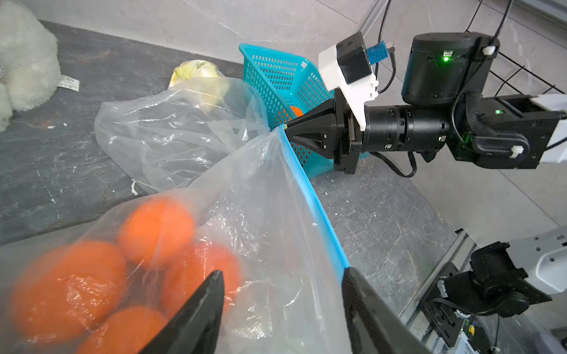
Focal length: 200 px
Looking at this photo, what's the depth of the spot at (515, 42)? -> Looking through the camera, the spot at (515, 42) is about 49 centimetres away.
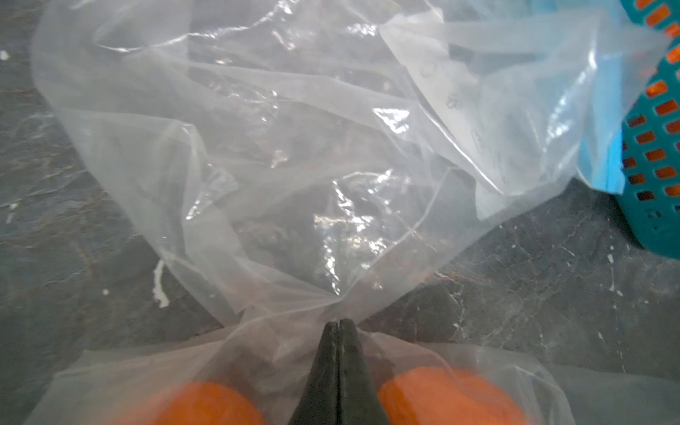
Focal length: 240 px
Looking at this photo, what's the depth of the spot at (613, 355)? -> Looking through the camera, the spot at (613, 355) is about 14 centimetres away.
